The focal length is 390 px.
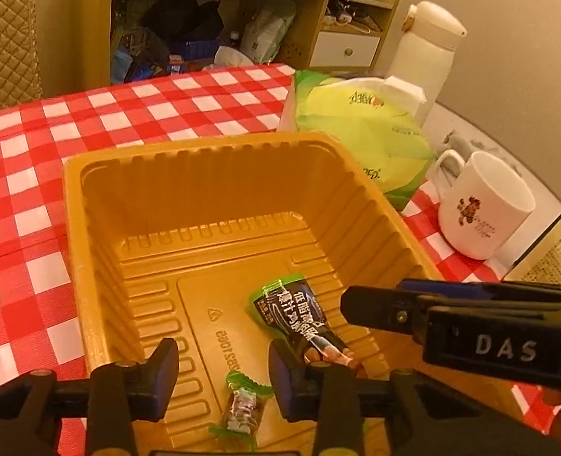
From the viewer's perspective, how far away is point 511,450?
55mm

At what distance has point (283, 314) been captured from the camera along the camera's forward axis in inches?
9.72

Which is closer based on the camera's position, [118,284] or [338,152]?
[118,284]

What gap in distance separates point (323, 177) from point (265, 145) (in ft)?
0.189

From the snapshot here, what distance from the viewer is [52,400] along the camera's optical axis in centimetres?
7.4

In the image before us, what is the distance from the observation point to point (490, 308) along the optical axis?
126mm

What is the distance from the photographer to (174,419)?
198 millimetres

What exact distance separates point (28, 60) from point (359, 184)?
899 mm

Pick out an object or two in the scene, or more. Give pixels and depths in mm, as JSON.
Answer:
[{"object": "small green-wrapped candy", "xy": [244, 410], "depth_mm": 199}, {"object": "orange plastic tray", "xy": [194, 158], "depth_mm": 266}]

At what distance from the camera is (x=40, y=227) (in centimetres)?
25.8

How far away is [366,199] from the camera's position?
0.282m

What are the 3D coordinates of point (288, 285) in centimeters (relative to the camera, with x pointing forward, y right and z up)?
(25.8, 0.5, -3.8)

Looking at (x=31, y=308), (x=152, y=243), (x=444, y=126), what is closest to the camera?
(x=31, y=308)

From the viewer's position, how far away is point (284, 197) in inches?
12.80

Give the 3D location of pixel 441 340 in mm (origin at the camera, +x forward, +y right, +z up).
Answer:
(128, 60, -40)

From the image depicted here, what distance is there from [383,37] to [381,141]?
105.2 cm

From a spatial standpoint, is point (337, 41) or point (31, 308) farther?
point (337, 41)

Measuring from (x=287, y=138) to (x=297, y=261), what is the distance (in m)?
0.097
